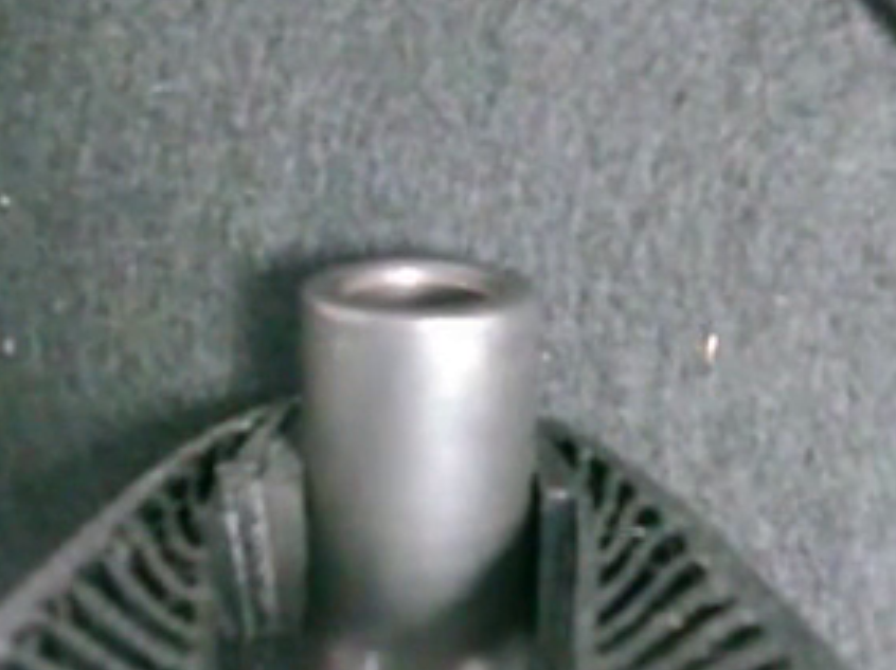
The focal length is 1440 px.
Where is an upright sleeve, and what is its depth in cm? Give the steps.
Pixel: (411, 388)
Endpoints: (306, 503), (532, 503)
Size in pixels = 532 - 306 = 226 px
Physical size: about 1.8 cm
Depth = focal length * physical size / size in pixels = 1440 * 1.8 / 226 = 11.5 cm
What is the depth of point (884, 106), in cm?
12.5
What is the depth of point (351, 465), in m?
0.112
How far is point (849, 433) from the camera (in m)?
0.125
